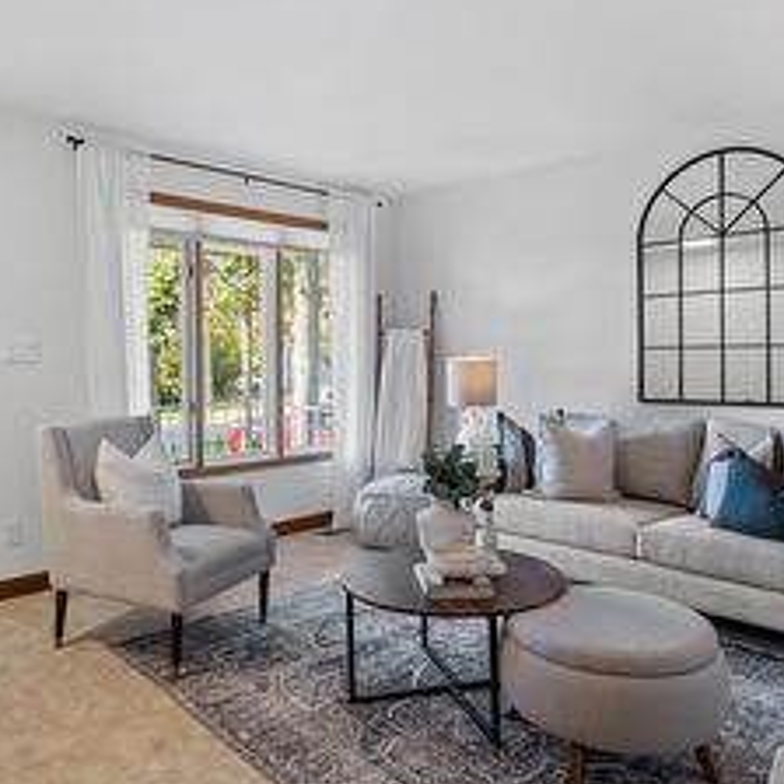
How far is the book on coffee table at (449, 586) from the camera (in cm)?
236.7
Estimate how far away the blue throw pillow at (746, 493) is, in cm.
294.3
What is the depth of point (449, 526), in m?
2.457
